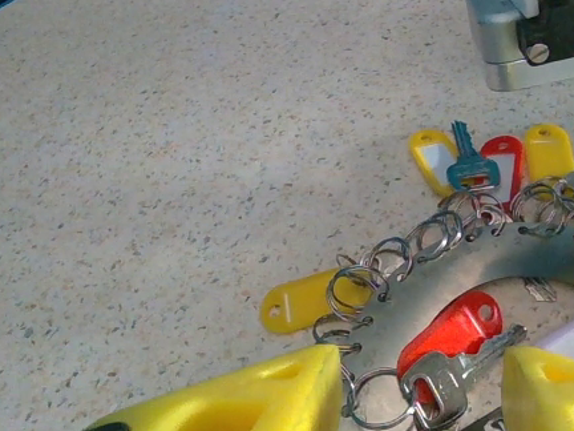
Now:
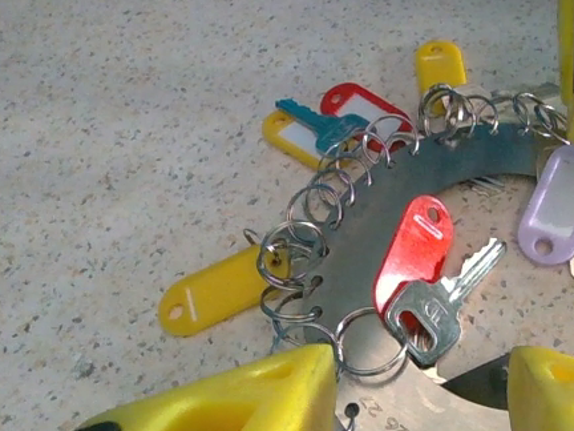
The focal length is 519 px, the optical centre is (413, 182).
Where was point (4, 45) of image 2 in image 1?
[35, 127]
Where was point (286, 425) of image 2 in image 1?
on the gripper
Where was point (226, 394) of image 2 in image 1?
on the gripper
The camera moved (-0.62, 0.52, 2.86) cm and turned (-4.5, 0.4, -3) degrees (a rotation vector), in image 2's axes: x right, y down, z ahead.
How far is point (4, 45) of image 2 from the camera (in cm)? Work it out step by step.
Same point in image 1: (35, 127)
Lens distortion: small
Corrected for the turn = (35, 127) rotated by (4.5, -0.4, 3) degrees = (29, 65)
Parallax in x = 29 - 4 = 25 px
Pixels from centre = 29 - 413 = -384 px
Depth = (focal length * move right - pixels from centre * move ahead) / parallax = (519 * (-0.62) - (-384) * 2.86) / 25 = (-321.78 - (-1098.24)) / 25 = 776.46 / 25 = 31.1 cm
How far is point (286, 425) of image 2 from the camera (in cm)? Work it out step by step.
Same point in image 1: it moves with the camera, so can't triangulate
Depth by eye ≈ 6.4 cm
